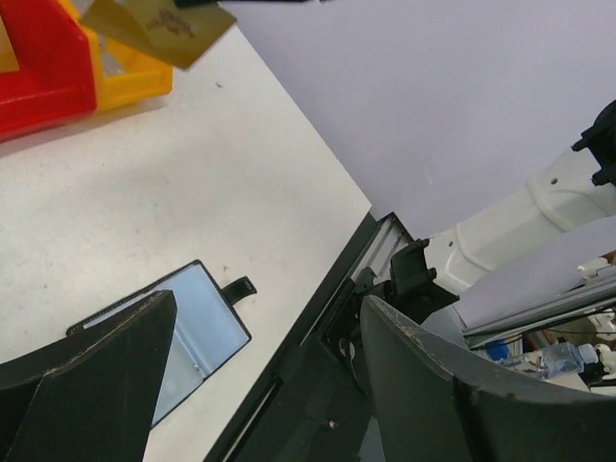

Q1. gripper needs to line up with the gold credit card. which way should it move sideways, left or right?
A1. left

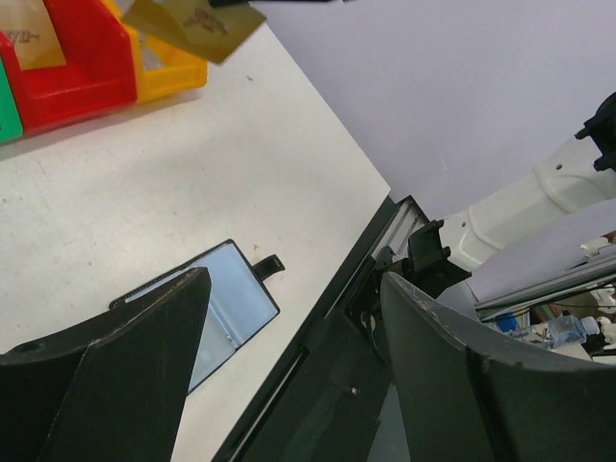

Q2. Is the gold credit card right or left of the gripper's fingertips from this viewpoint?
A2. left

